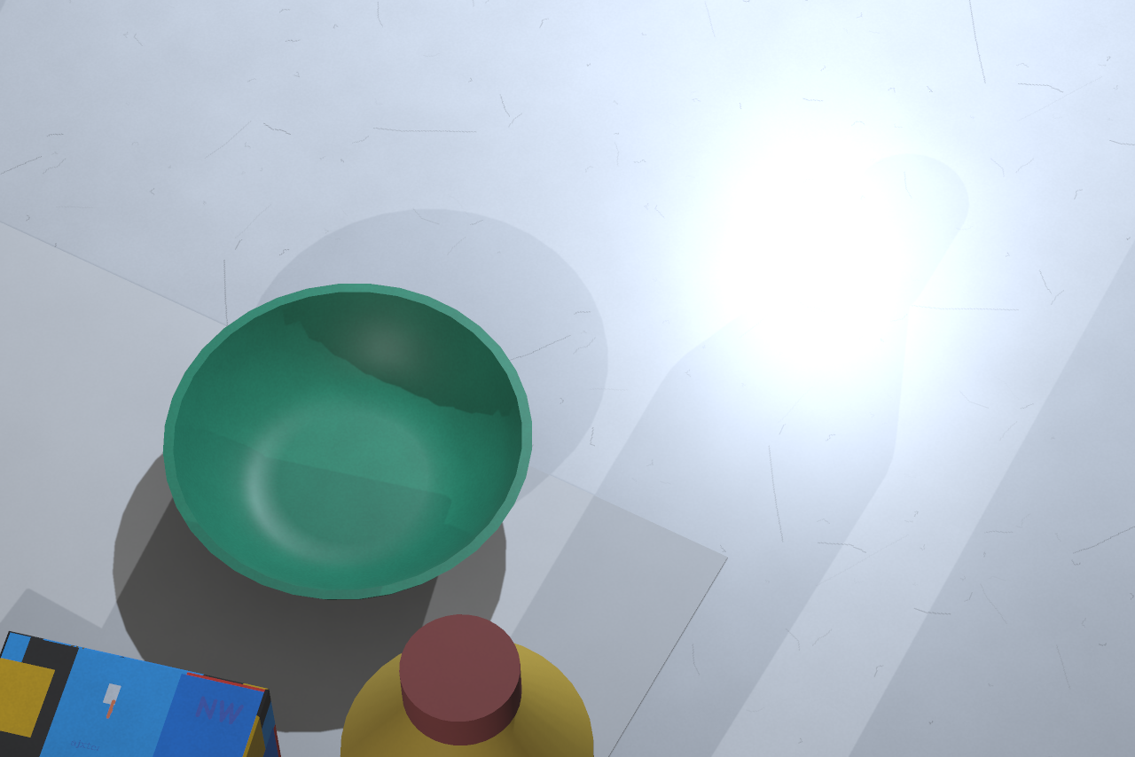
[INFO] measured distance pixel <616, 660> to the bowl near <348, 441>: 107 mm
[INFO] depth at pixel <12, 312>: 1203 mm
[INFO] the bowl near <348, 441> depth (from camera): 1171 mm
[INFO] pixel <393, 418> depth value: 1175 mm
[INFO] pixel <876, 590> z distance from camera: 1146 mm
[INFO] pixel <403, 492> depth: 1162 mm
